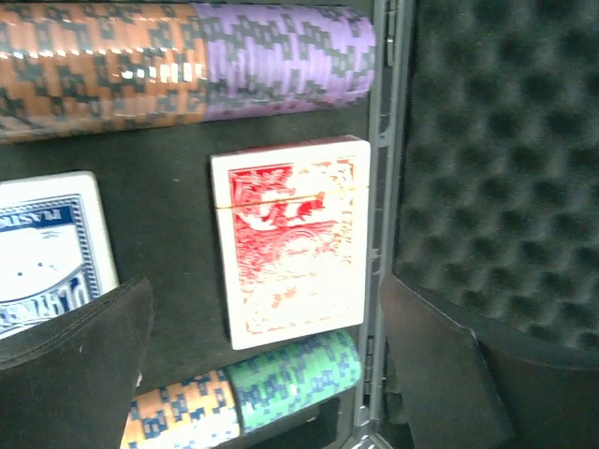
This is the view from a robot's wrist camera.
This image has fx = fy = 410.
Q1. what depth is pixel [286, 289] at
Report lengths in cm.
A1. 18.6 centimeters.

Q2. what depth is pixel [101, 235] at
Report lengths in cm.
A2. 14.0 centimeters.

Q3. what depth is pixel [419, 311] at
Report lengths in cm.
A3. 11.2 centimeters.

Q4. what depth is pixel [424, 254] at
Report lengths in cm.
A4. 22.7 centimeters.

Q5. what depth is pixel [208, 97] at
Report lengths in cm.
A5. 13.4 centimeters.

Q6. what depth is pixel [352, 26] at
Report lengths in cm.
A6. 15.2 centimeters.

